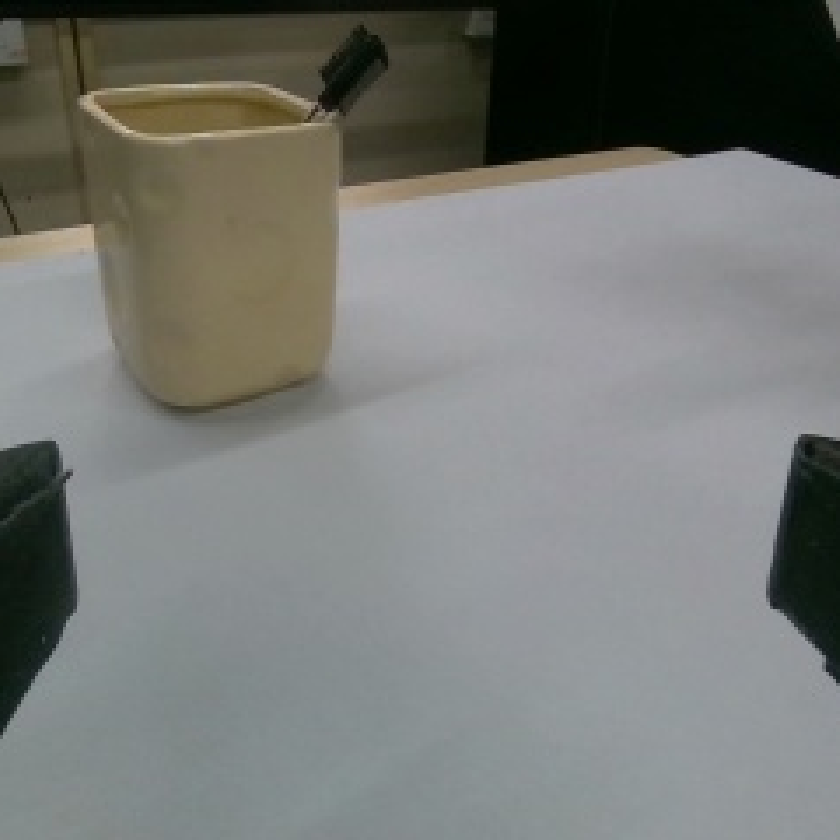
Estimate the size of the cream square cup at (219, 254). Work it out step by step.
Physical span ~ 13.2 cm
Opposite edges: (207, 85), (230, 399)
Apparent span = sqrt((230 - 207)**2 + (399 - 85)**2) = 315 px
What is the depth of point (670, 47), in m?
1.34
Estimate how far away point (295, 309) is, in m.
0.30
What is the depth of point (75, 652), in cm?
20.7
